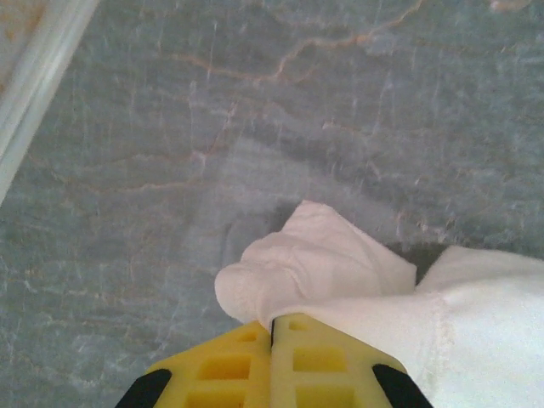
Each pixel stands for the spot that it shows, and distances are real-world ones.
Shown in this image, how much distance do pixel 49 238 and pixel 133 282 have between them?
0.232ft

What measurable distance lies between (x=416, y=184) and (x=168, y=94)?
0.187 meters

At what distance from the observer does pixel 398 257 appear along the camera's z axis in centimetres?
22.1

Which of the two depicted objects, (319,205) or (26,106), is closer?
(319,205)

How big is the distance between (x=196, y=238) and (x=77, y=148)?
111 millimetres

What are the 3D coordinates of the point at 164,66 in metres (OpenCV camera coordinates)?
(-0.076, -0.101, 0.243)

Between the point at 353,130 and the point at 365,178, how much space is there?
0.035 m

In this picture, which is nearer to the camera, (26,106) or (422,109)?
(422,109)

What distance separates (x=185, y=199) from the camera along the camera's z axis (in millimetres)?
238

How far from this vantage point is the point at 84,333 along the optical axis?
238 mm

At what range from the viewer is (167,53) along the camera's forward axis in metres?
0.244

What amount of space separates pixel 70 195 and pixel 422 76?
10.49 inches

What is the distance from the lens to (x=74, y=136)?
0.245 metres

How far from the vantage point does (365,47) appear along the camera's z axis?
0.235 m

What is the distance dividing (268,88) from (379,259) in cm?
14.0

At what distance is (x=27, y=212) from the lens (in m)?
0.245

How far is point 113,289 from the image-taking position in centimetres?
23.8

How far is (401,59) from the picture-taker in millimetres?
234

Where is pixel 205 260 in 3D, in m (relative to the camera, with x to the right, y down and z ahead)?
(-0.044, 0.039, 0.235)

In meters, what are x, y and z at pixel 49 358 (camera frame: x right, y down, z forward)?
(-0.158, 0.111, 0.239)
